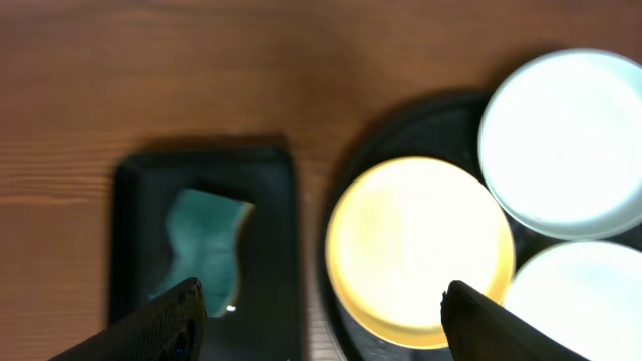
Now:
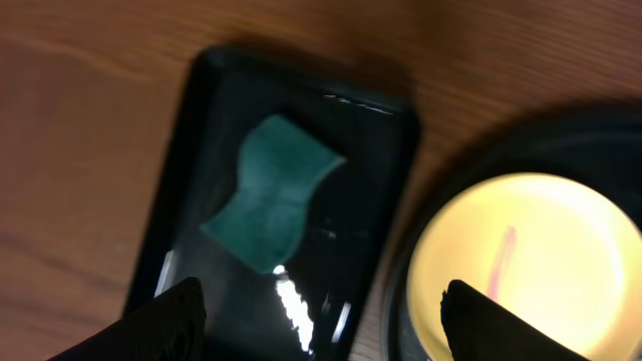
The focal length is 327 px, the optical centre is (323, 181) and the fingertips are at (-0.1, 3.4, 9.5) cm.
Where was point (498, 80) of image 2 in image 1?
[341, 110]
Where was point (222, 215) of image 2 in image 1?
[166, 280]
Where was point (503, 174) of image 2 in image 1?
[365, 171]
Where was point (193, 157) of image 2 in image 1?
[132, 245]
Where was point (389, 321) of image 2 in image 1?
[332, 319]
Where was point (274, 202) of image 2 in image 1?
[205, 255]
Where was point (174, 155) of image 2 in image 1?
[116, 248]
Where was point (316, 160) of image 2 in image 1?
[229, 212]
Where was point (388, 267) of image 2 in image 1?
[316, 275]
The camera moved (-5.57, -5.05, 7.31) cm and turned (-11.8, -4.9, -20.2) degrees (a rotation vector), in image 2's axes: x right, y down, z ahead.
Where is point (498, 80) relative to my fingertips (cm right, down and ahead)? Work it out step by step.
Same point in image 1: (341, 110)
Lens distortion: small
Without the rotation = (341, 110) rotated by (11.8, 4.9, 20.2) degrees = (409, 52)
Shift in x = 409 - 498 = -89 px
Pixels from centre = 409 - 323 = 86 px
Depth = (focal length × move right - pixels from centre × move ahead) / shift = (327 × (-5.57) - 86 × 7.31) / (-89) = (-1821.39 - 628.66) / (-89) = -2450.05 / (-89) = 27.5 cm
Right of the camera ≈ 14.9 cm
Down from the camera ≈ -8.5 cm
Offset = (right, down, depth) - fingertips = (14.9, -8.5, 27.5) - (-0.1, 3.4, 9.5) = (15.0, -11.9, 18.0) cm
If I closed now, would that point be between the fingertips? no
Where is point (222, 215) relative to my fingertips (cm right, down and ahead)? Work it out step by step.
Same point in image 1: (166, 280)
Lens distortion: small
Without the rotation = (166, 280) rotated by (11.8, 4.9, 20.2) degrees = (190, 158)
Shift in y = 158 - 215 = -57 px
Pixels from centre = 158 - 181 = -23 px
Depth = (focal length × move down - pixels from centre × move ahead) / shift = (327 × (-5.05) - (-23) × 7.31) / (-57) = (-1651.35 - (-168.13)) / (-57) = -1483.22 / (-57) = 26.0 cm
Right of the camera = (x - centre x) × depth / focal length = (222 - 323) × 26.0 / 327 = -8.0 cm
Down from the camera = (y - centre y) × depth / focal length = (215 - 181) × 26.0 / 327 = 2.7 cm
Offset = (right, down, depth) - fingertips = (-8.0, 2.7, 26.0) - (-0.1, 3.4, 9.5) = (-7.9, -0.7, 16.5) cm
If I closed now, would that point be between the fingertips? no
